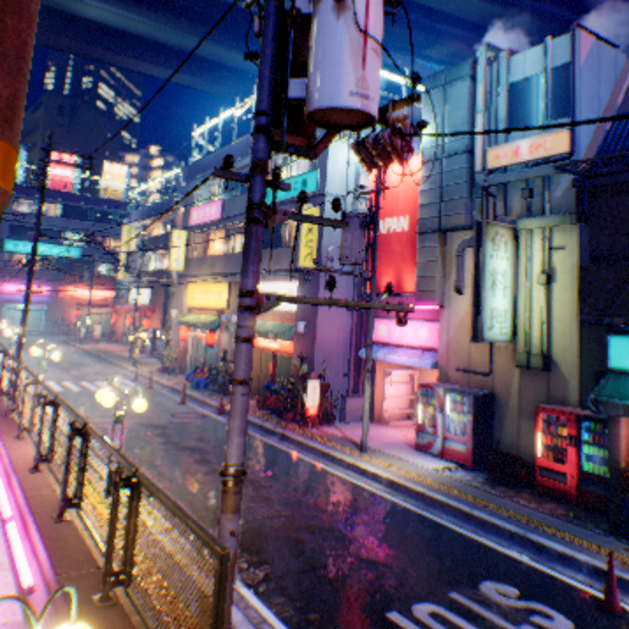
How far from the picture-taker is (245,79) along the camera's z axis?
5054cm

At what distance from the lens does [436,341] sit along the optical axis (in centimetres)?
1958

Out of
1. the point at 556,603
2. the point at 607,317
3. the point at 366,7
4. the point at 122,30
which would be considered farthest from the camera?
the point at 122,30

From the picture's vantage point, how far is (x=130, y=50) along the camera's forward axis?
1764 inches

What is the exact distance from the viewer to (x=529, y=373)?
15994mm

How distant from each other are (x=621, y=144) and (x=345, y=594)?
10003 millimetres

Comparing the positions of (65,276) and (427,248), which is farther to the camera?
(65,276)

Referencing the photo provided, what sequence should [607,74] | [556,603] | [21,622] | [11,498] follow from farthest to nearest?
[607,74], [11,498], [556,603], [21,622]

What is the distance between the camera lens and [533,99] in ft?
52.4

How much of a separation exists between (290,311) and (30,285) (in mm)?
9744

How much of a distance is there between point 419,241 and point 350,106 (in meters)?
14.1

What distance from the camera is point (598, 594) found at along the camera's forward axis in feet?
32.5

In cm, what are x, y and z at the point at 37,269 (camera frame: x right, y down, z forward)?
(-3016, -526, 6200)

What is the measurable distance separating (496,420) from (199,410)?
12290mm

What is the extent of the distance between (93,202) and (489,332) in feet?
195

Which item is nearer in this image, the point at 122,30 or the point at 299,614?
the point at 299,614

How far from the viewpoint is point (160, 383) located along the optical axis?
3050cm

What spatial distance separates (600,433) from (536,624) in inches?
261

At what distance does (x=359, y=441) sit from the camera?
19.1m

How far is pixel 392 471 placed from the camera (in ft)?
51.6

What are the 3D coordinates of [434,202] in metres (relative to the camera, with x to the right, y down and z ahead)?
(4.10, -3.85, 18.60)

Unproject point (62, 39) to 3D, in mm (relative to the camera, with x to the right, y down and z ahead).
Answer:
(-20070, -21981, 42419)

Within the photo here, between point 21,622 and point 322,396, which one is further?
point 322,396
